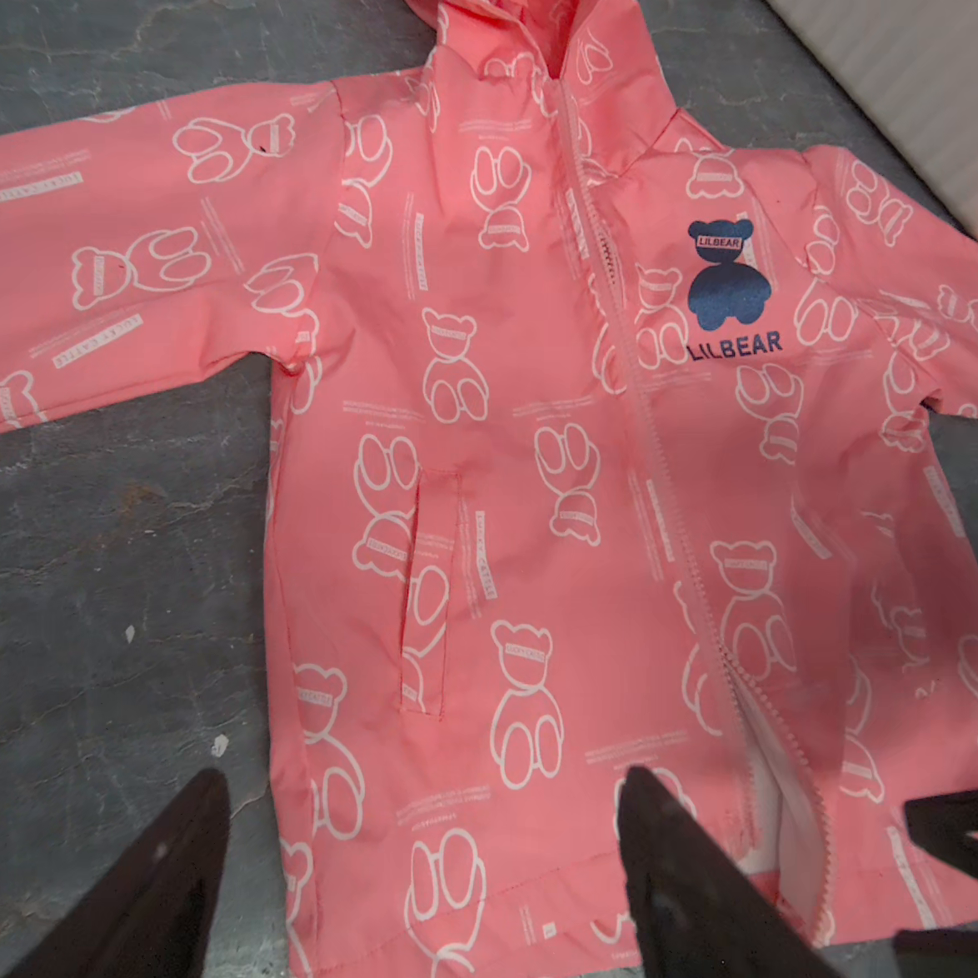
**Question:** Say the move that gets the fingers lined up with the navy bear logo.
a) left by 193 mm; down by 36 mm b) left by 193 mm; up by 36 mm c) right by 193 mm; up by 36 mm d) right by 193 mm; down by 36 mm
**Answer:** c) right by 193 mm; up by 36 mm

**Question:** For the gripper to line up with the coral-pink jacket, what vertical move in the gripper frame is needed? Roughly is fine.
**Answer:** Up by 15 mm

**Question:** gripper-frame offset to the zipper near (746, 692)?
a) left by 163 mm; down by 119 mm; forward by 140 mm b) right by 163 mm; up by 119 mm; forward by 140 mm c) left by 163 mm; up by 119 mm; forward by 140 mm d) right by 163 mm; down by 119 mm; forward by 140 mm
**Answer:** d) right by 163 mm; down by 119 mm; forward by 140 mm

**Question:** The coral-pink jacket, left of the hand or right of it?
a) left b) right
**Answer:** b) right

